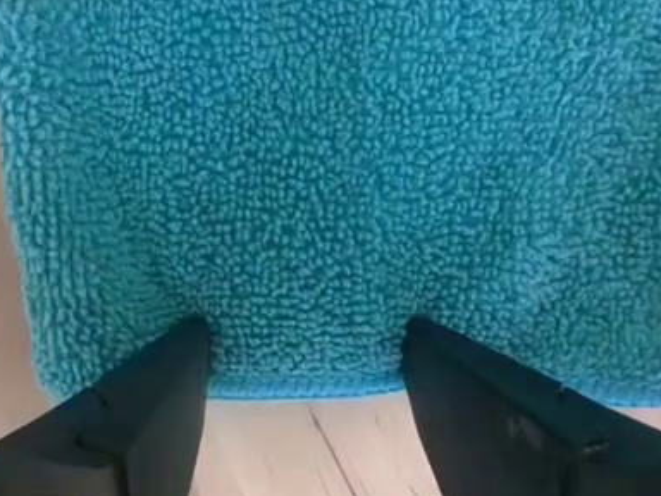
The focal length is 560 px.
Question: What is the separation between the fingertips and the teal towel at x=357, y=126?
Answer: 41mm, roughly.

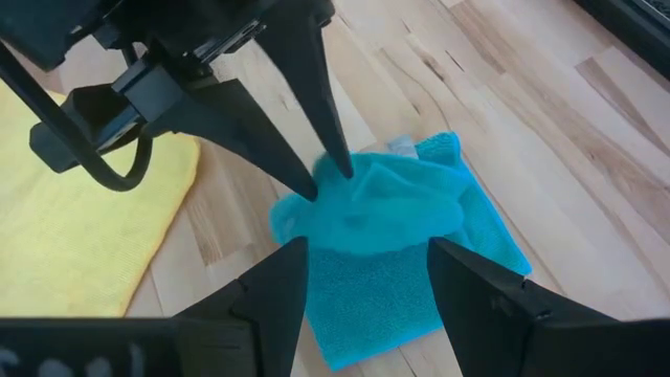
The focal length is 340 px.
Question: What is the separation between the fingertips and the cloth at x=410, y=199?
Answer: 125mm, roughly.

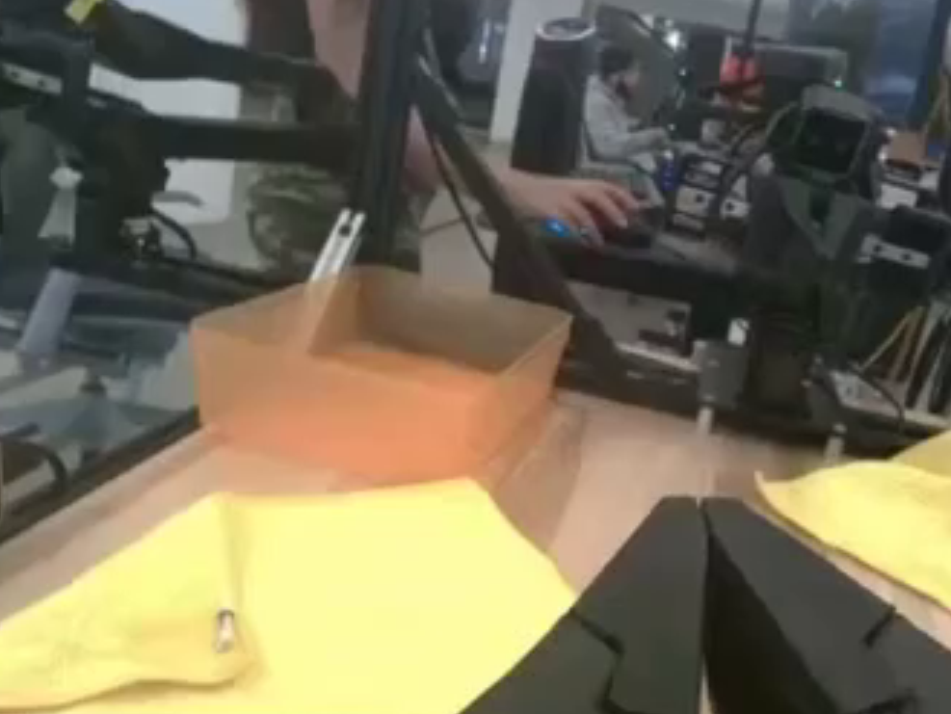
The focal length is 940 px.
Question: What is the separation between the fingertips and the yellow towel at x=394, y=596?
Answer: 358mm, roughly.

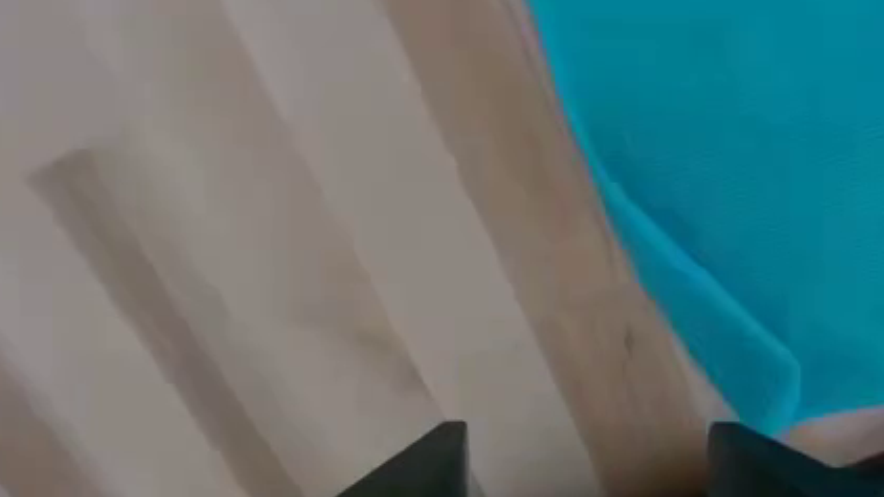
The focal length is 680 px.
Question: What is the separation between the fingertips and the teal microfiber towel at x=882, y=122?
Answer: 165mm, roughly.

